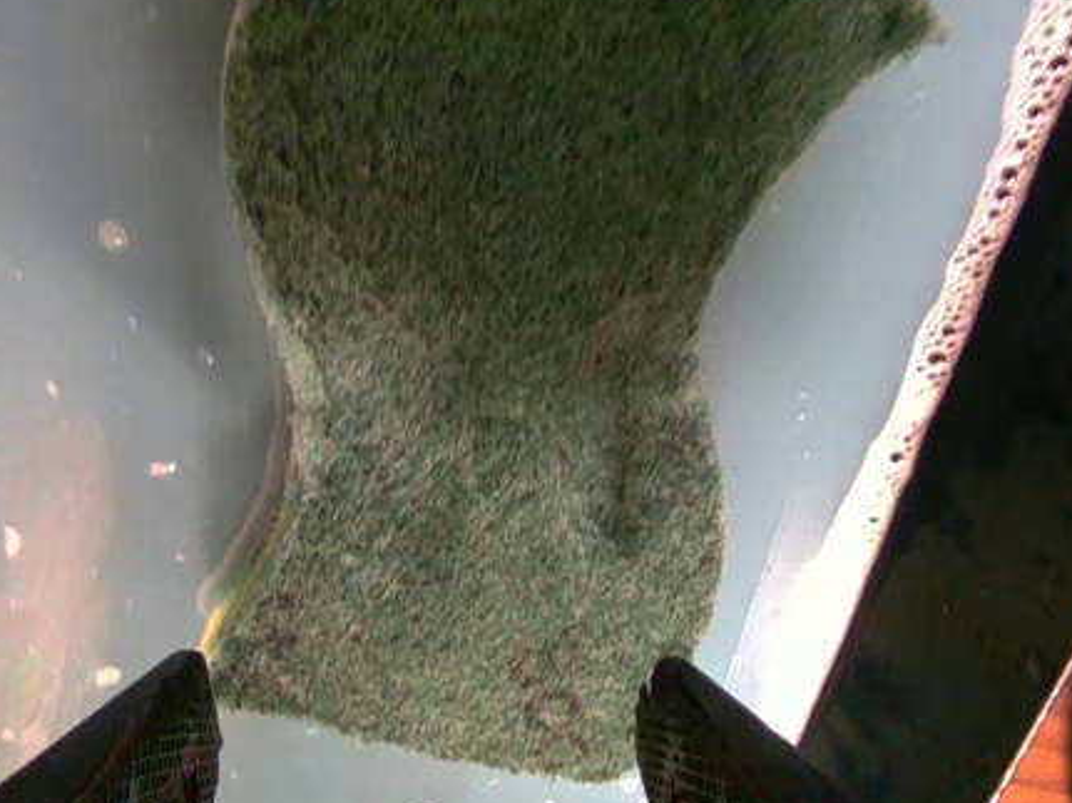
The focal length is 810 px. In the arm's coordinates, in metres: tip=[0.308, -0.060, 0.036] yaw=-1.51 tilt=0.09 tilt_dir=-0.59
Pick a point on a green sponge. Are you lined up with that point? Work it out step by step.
Green sponge: at (518, 125)
Where the gripper would land: (413, 573)
Error right in the picture ≈ 0.013 m
Error up in the picture ≈ 0.062 m
Picture right, in the arm's axes = (cos(yaw), sin(yaw)) = (cos(-1.51), sin(-1.51)) = (0.061, -0.998)
Picture up, in the arm's axes = (-sin(yaw), cos(yaw)) = (0.998, 0.061)
Move = error right · picture right + error up · picture up = 0.013 · (0.061, -0.998) + 0.062 · (0.998, 0.061) = (0.063, -0.009) m
Goal = tip + move = (0.308, -0.060) + (0.063, -0.009) = (0.371, -0.069) m
Length of the move = √(0.063² + (-0.009)²) = 0.064 m
Lined up (within 0.02 m)? 0.064 ≥ 0.02, so no
